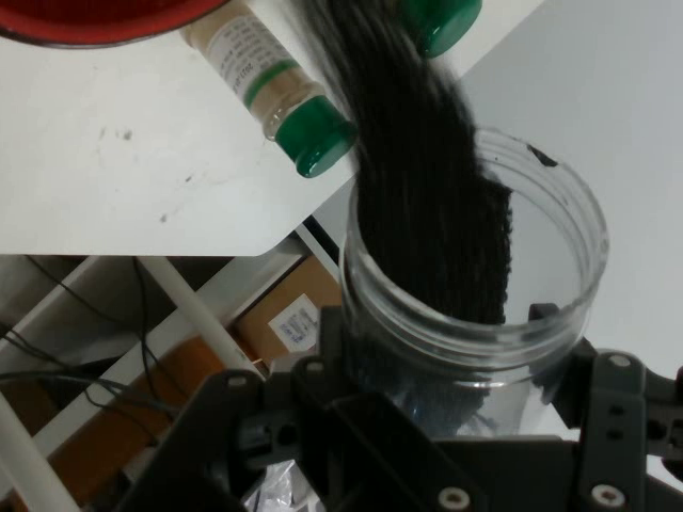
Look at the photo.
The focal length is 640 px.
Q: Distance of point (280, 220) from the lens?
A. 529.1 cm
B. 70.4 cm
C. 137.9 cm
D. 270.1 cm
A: B
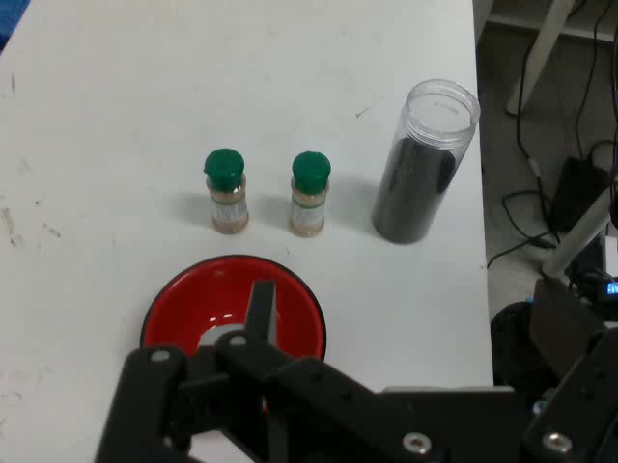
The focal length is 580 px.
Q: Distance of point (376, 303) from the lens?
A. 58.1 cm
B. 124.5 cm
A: A
